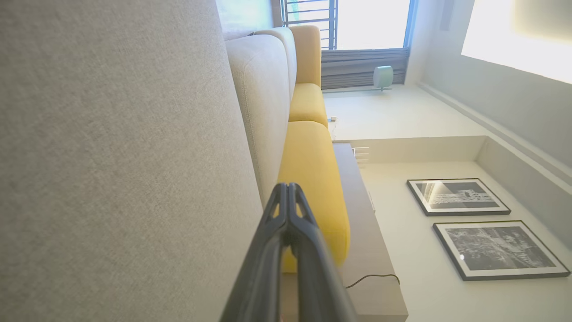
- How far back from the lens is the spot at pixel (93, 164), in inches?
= 5.1
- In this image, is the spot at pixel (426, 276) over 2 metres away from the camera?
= no
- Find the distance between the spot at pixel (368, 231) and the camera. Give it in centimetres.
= 114.2
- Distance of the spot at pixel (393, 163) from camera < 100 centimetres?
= no
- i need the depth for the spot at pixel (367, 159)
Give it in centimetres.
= 210.6
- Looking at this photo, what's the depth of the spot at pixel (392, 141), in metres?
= 2.005
